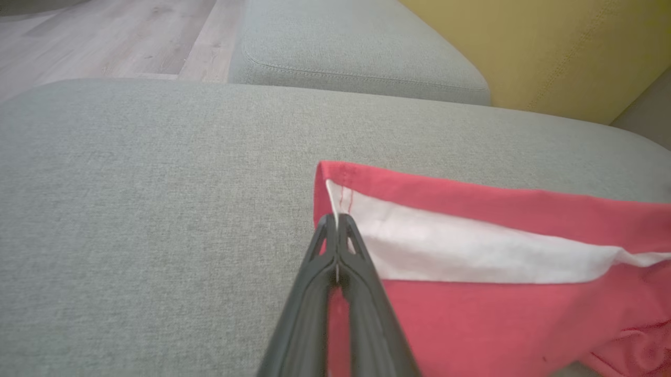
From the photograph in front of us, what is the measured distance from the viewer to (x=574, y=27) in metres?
0.440

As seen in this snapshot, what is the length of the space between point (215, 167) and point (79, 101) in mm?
180

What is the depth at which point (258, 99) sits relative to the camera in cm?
28.0

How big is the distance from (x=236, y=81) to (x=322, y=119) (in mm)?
291

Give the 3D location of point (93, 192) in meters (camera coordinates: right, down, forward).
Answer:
(-0.164, -0.005, 0.167)

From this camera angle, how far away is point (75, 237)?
14.5 cm

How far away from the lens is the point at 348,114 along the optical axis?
0.928ft

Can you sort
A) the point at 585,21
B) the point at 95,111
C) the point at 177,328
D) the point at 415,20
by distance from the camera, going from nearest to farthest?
the point at 177,328, the point at 95,111, the point at 585,21, the point at 415,20

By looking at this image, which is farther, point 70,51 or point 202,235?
point 70,51

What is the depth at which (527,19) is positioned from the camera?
1.697ft

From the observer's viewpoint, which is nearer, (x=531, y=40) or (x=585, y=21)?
(x=585, y=21)

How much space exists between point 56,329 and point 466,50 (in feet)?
2.894

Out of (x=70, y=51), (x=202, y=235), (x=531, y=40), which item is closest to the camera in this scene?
(x=202, y=235)

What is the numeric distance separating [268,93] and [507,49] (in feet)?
1.909

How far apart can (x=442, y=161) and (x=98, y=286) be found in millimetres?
267

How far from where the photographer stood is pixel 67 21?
1146 mm

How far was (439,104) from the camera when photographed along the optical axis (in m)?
0.350

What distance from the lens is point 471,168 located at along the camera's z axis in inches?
9.62

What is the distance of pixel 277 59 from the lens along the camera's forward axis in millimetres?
440

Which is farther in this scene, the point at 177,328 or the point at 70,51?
the point at 70,51

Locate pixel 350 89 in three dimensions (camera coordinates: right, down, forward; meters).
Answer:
(0.027, -0.203, 0.470)

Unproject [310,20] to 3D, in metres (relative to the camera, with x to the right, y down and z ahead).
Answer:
(-0.054, -0.375, 0.527)

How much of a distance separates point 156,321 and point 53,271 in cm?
6.9
